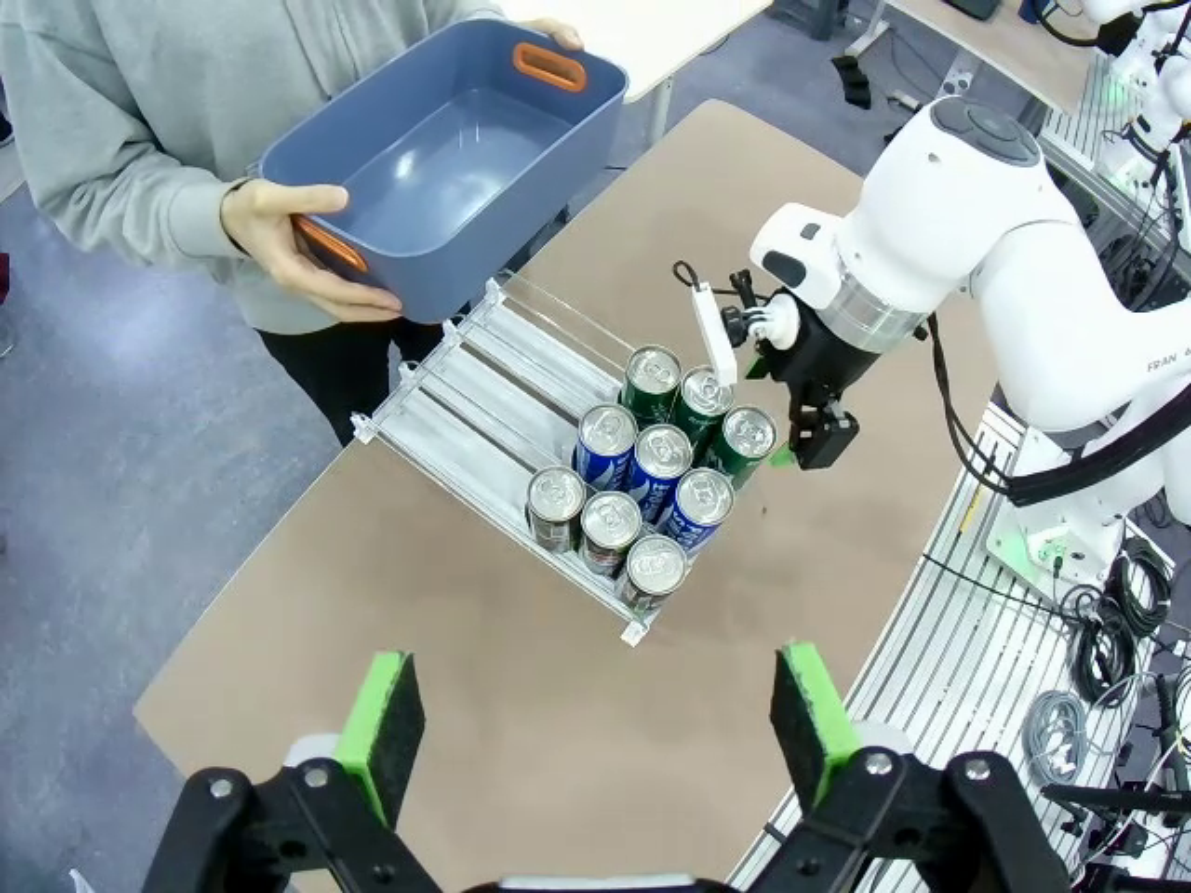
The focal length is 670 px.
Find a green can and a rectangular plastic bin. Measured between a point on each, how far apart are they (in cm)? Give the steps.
Green can: pixel (652, 373), depth ≈ 60.3 cm
Rectangular plastic bin: pixel (466, 144), depth ≈ 58.3 cm
Difference in the image plane ≈ 28.1 cm
Depth difference = 60.3 − 58.3 = 2.0 cm
Total distance = √(difference in the image plane² + depth difference²) = √(28.1² + 2.0²) = 28.2 cm
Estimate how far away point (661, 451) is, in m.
0.581
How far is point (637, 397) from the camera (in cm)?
61.3
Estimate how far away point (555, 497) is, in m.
0.576
